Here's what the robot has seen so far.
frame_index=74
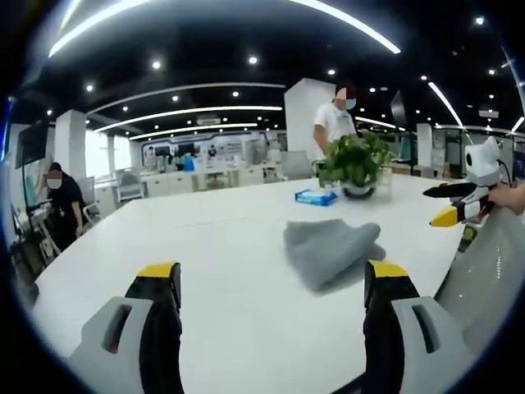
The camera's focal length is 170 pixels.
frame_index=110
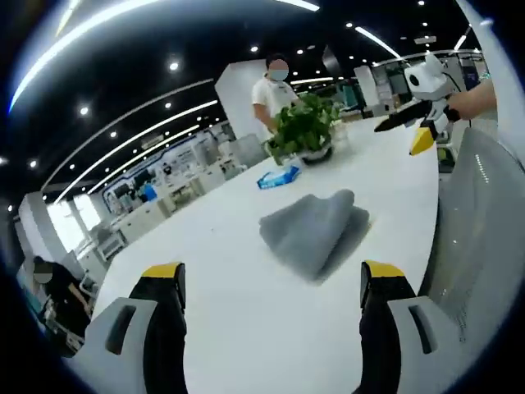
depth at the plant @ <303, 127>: 26.8 inches
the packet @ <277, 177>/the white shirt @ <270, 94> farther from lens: The white shirt
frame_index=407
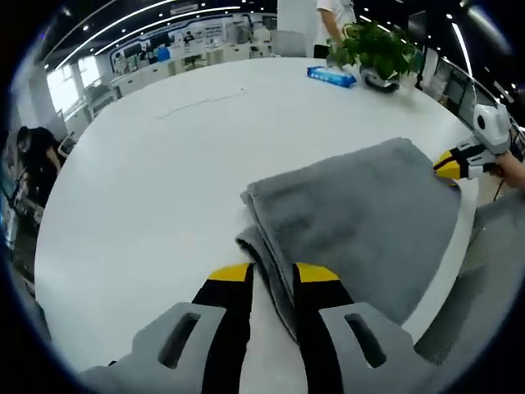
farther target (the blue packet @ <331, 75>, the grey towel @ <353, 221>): The blue packet
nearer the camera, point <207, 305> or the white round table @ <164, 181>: Point <207, 305>
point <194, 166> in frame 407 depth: 8.6 inches
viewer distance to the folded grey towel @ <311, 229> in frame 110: 12.6 inches
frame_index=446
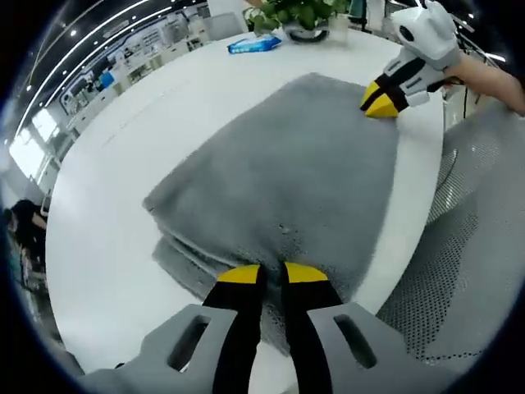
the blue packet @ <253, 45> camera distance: 16.5 inches
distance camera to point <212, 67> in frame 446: 15.6 inches
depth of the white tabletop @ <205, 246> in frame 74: 15.9 inches
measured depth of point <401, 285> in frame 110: 2.5 inches
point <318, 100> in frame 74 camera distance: 135.1 inches
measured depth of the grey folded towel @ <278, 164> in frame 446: 6.6 inches
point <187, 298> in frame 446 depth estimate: 4.7 inches
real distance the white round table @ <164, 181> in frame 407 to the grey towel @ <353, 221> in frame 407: 9.1 inches
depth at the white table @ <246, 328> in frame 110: 8.0 inches
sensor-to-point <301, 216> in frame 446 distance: 5.4 inches
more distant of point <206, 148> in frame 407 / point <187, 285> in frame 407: Point <206, 148> in frame 407
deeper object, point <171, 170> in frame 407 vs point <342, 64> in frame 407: Point <342, 64> in frame 407
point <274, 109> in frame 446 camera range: 8.6 inches
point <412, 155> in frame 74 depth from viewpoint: 58.7 inches
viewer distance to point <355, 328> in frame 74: 6.0 inches
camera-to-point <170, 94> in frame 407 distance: 17.4 inches
